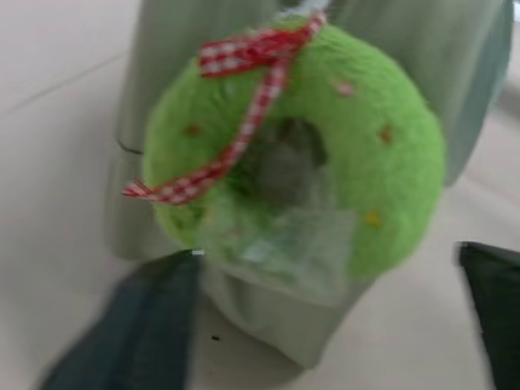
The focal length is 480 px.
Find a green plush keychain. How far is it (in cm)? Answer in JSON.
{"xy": [365, 160], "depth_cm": 10.1}
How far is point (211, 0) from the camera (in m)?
0.111
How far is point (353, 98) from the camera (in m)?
0.099
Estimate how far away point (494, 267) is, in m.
0.090
